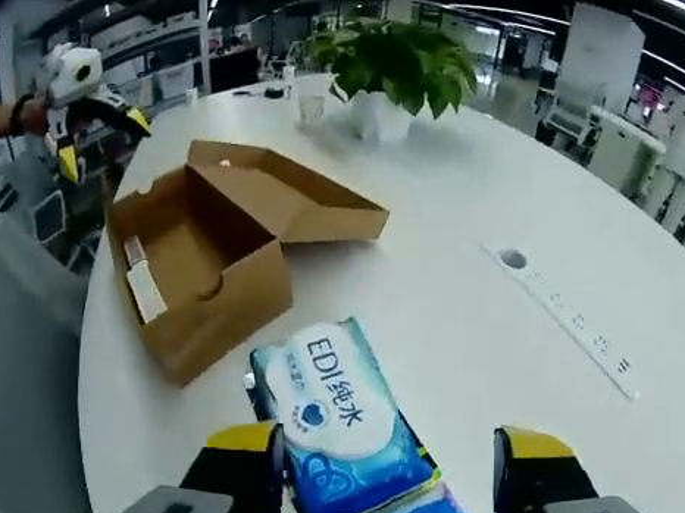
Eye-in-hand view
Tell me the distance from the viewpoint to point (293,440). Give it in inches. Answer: Approximately 6.6 in.
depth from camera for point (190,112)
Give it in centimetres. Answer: Approximately 111.7 cm.
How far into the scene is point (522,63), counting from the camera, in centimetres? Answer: Approximately 411.8 cm.
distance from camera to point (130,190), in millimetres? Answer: Approximately 602 mm.
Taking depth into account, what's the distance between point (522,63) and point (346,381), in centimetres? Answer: Approximately 617.5 cm.
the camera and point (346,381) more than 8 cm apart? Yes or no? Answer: Yes.
